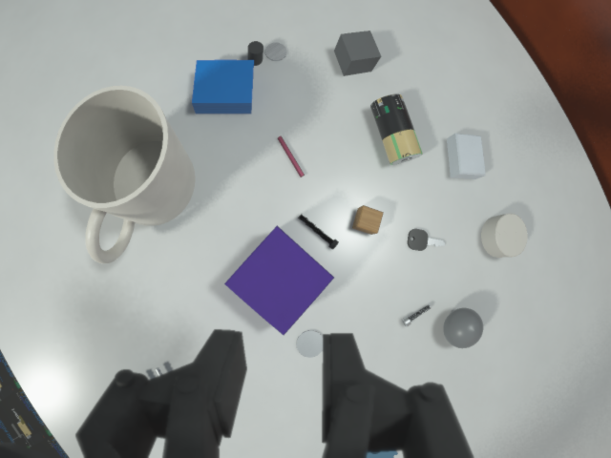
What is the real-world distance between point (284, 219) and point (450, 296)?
0.180m

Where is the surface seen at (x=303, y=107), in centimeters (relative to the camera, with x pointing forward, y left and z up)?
(34.2, 0.3, 11.7)

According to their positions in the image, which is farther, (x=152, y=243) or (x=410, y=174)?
(x=410, y=174)

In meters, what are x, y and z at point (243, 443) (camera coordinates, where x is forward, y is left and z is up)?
(0.305, 0.060, -0.202)

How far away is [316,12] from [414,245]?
26.8 cm

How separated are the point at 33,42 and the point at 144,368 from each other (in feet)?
1.243

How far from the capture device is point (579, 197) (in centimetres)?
38.5

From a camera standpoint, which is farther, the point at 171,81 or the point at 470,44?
the point at 470,44

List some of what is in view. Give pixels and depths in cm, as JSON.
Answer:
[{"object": "ball", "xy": [463, 327], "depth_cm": 30.7}, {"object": "bolt", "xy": [319, 232], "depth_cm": 32.6}, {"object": "coin", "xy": [309, 343], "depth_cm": 32.1}, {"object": "key", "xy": [421, 240], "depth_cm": 34.3}, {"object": "block", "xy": [279, 281], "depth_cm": 26.7}]

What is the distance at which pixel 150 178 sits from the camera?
207mm

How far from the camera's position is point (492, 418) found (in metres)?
0.342

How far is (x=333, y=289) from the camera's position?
0.330m

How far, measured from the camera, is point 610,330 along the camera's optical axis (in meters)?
0.378

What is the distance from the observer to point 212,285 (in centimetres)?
31.6

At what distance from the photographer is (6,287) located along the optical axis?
28.4 centimetres

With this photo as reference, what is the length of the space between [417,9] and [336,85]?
0.160 metres

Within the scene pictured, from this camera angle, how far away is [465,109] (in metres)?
0.368
